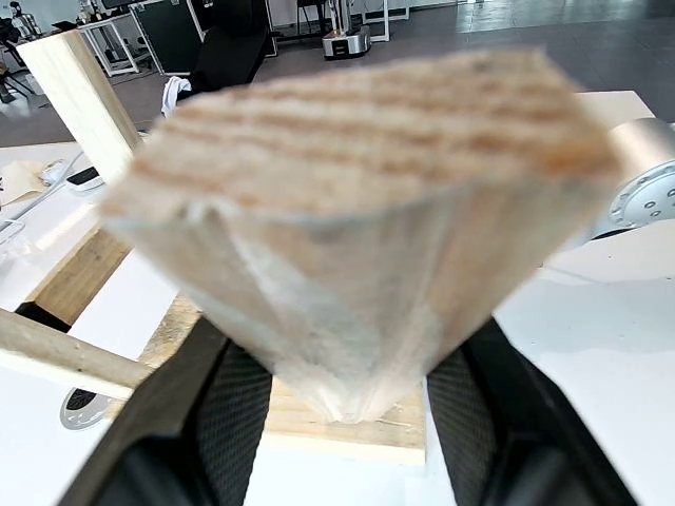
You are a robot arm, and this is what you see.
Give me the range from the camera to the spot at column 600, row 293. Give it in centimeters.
26.1 cm.
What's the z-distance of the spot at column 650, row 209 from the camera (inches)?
8.1 in.
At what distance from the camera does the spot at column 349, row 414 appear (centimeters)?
9.7 cm.
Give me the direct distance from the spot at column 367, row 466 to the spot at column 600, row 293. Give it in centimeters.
23.0 cm.
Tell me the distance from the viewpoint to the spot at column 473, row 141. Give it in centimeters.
5.5 cm.
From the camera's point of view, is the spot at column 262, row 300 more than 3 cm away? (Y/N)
Y.
